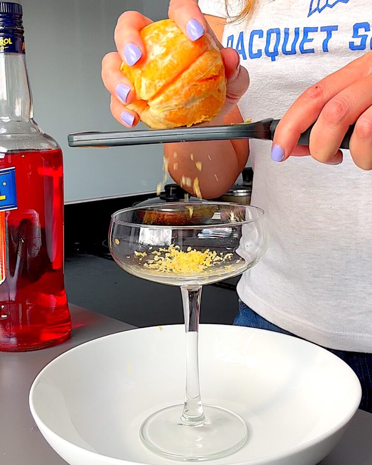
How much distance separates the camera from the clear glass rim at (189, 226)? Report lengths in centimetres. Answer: 59.5 centimetres
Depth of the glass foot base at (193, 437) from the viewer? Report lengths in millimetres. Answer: 562 millimetres
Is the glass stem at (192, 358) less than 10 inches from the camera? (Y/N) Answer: N
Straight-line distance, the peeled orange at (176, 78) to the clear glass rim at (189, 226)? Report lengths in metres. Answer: 0.106 metres
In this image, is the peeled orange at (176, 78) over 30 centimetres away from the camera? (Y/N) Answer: Y
